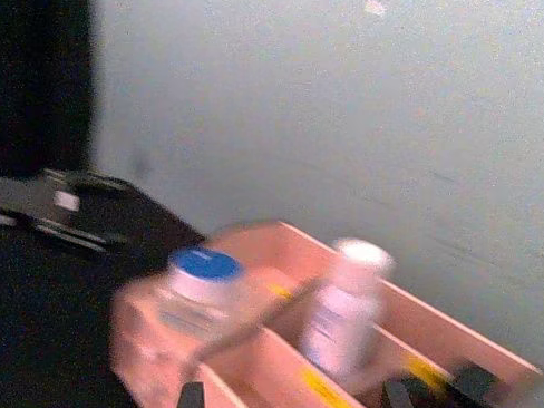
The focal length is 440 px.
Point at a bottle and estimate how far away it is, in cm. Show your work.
Location: (348, 304)
Opposite edges: (327, 372), (368, 243)
Size in pixels = √((368 - 327)² + (372 - 243)²) = 135 px
True size ≈ 9.6 cm
Depth = focal length × true size / size in pixels = 440 × 9.6 / 135 = 31.3 cm
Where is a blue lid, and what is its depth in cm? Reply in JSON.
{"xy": [204, 263], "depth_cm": 34.6}
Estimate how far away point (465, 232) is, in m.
0.42
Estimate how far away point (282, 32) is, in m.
0.55
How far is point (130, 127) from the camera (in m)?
0.88
